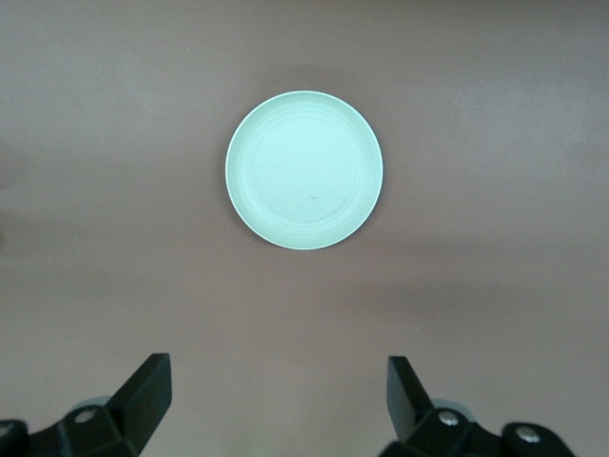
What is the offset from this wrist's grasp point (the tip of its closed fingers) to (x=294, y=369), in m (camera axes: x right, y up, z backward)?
(-0.010, -0.171, -0.443)

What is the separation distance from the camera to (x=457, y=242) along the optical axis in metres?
0.573

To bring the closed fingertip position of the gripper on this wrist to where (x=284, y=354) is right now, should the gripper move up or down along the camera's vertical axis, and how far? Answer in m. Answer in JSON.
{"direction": "down", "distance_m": 0.144}

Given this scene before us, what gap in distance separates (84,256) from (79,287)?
5.1cm

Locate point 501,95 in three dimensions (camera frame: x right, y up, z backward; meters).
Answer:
(0.286, 0.197, -0.536)

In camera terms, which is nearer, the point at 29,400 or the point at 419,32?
the point at 419,32

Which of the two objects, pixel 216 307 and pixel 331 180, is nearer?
pixel 331 180

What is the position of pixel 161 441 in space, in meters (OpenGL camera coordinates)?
(-0.252, -0.365, -0.631)

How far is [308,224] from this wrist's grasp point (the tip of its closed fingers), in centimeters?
40.2

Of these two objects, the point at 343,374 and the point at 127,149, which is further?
the point at 343,374

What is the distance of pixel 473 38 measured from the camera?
521mm

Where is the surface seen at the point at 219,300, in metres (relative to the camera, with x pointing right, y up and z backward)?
(-0.139, -0.112, -0.586)

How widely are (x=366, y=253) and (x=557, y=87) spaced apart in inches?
14.60

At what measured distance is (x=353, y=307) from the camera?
59.0cm

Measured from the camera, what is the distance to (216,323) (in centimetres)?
59.3

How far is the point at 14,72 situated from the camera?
1.687 feet

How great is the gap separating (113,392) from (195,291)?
0.231 m

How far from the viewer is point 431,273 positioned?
58.1 cm

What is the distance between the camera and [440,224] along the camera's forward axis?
0.568m

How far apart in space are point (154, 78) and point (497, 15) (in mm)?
494

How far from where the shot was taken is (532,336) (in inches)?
23.62

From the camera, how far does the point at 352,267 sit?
1.900ft

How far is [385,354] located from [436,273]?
0.156m

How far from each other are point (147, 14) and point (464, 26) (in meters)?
0.446

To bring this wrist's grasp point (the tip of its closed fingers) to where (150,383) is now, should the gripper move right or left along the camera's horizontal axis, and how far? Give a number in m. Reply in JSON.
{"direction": "left", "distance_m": 0.045}
